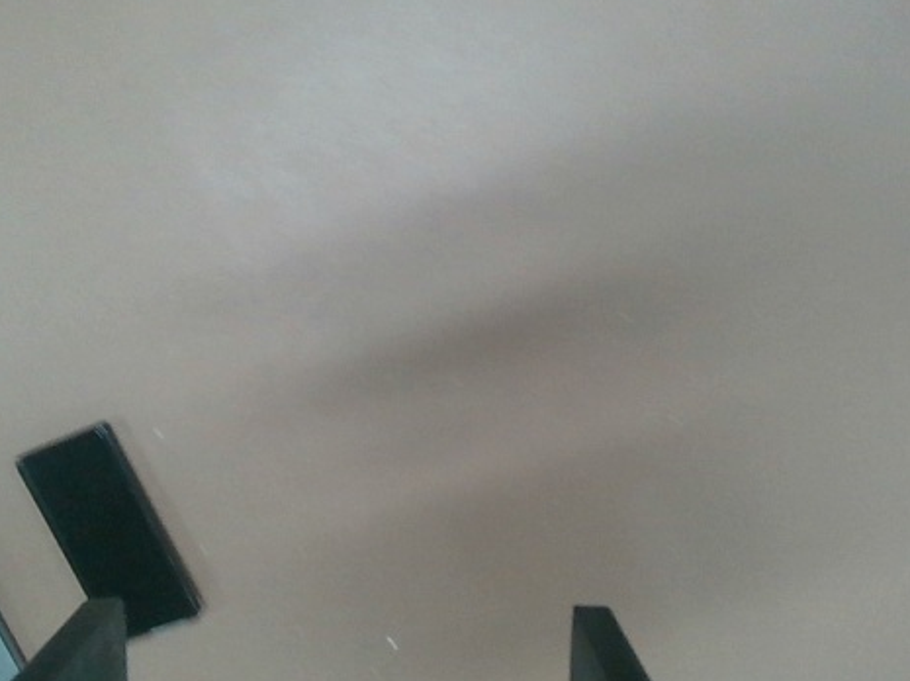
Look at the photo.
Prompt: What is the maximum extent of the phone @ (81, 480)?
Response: 151 millimetres

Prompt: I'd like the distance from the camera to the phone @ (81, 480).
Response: 526 millimetres

